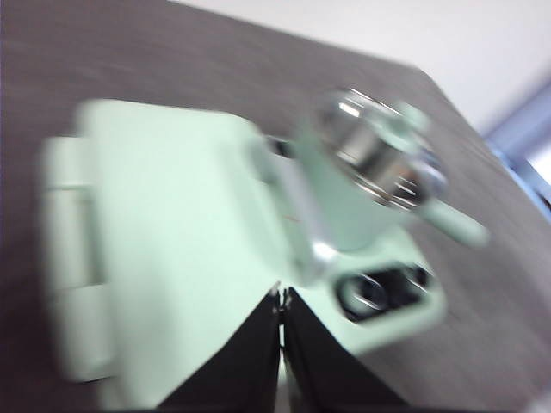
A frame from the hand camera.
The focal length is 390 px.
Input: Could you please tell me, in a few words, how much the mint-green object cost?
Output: Can't tell from the photo.
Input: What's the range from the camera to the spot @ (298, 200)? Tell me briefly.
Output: I'd estimate 30.6 cm.
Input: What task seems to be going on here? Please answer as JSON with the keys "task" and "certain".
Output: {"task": "moving a gripper over or towards a mint-green appliance-like object", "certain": false}
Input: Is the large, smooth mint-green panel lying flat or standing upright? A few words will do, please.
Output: Lying flat.
